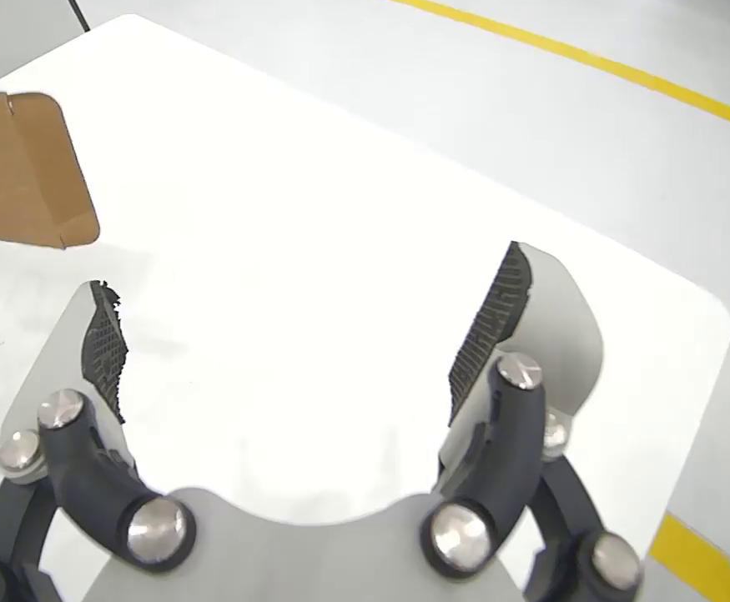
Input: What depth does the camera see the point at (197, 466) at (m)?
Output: Around 0.303 m.
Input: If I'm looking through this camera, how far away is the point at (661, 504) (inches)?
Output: Around 11.7 in.
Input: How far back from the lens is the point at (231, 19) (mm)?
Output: Around 1888 mm.
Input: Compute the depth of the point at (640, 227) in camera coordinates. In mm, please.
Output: Around 1236 mm.
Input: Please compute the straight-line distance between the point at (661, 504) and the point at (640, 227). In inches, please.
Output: Around 46.3 in.
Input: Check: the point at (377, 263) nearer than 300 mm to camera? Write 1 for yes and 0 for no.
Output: 0
